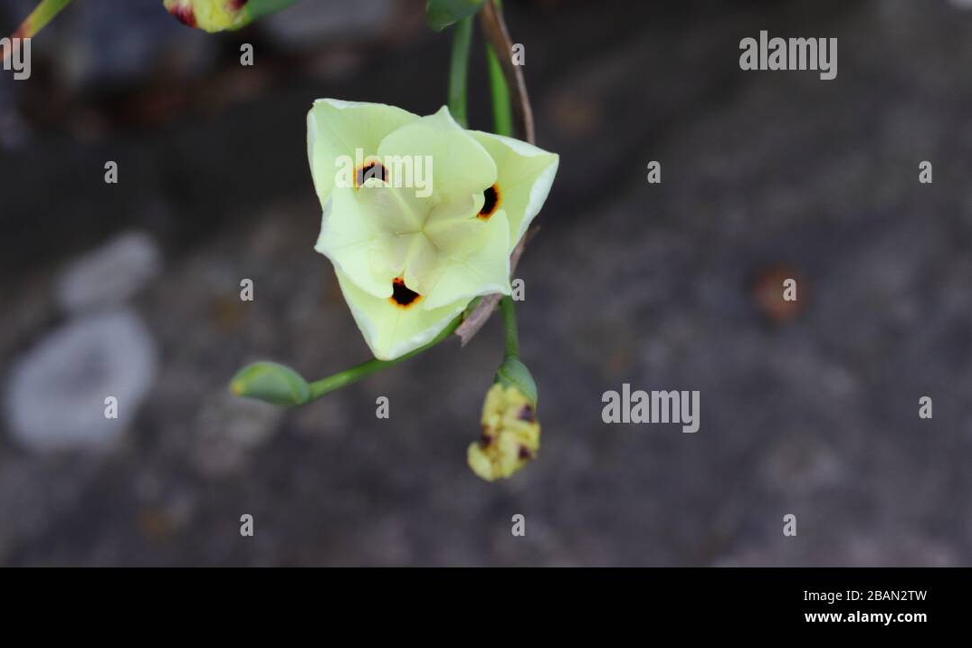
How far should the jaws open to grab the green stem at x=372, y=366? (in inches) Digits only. 0.1
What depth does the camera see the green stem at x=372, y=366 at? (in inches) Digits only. 13.5
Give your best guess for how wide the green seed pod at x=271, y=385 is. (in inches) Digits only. 0.3
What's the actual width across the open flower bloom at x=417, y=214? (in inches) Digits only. 1.9
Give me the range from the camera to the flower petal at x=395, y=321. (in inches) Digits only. 12.8
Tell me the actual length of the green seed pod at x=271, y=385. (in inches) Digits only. 0.6
